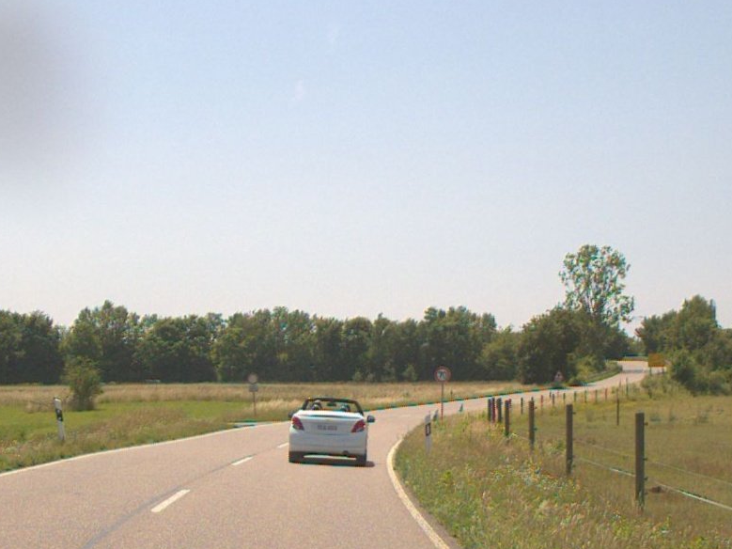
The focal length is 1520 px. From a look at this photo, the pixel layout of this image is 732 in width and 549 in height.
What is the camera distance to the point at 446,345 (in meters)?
59.4

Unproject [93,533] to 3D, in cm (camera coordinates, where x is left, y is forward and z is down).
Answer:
(277, 1517, 251)

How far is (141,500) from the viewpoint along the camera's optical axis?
19.4 meters

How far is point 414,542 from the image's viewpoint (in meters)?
15.0

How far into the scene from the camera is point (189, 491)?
849 inches

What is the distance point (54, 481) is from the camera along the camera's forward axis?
22.7 metres

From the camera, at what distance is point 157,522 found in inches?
654

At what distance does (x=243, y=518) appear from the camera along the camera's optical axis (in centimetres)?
1732

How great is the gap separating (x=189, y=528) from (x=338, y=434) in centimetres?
1552

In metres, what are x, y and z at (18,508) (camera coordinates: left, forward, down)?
(4.15, 17.79, 2.65)

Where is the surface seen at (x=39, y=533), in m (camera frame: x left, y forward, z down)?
(3.27, 14.97, 2.48)

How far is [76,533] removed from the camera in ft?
49.5

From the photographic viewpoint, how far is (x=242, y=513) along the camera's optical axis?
1804 centimetres

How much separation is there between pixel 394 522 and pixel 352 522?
0.49 m

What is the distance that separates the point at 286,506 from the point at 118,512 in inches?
97.0

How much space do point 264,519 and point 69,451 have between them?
13.9 m
